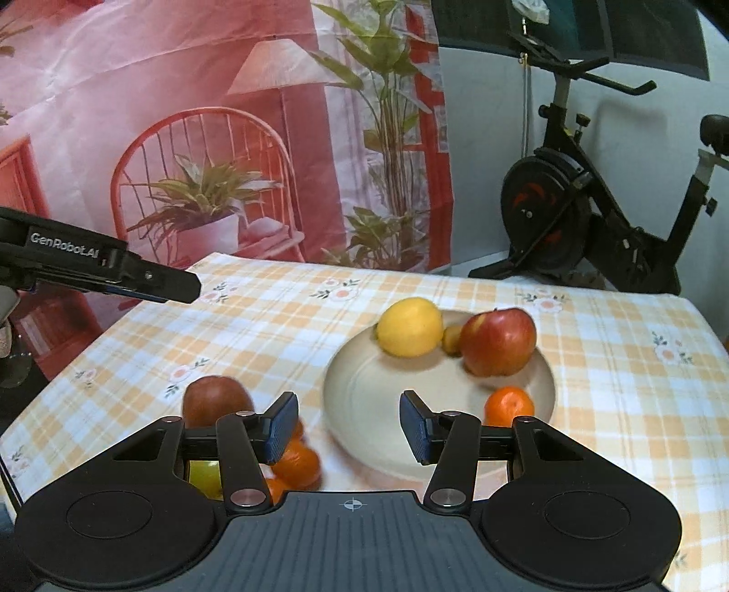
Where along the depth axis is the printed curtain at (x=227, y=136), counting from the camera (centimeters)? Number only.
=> 60.2
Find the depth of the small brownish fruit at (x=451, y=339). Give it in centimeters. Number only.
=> 31.0
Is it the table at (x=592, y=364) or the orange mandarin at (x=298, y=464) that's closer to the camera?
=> orange mandarin
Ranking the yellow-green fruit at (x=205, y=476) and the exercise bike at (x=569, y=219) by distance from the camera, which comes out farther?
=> exercise bike
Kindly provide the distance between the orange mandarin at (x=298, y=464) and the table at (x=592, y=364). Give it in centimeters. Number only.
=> 28.8
